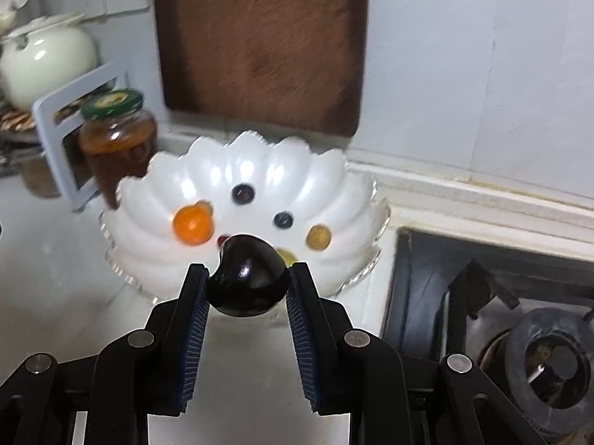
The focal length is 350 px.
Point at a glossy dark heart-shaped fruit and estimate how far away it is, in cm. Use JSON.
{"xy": [250, 281], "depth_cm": 11.1}
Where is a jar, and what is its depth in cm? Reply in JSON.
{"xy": [118, 133], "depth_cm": 38.9}
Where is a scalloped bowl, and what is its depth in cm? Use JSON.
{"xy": [319, 189], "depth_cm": 42.1}
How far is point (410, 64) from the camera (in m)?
0.346
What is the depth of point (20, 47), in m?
0.379
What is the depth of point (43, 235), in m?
0.415
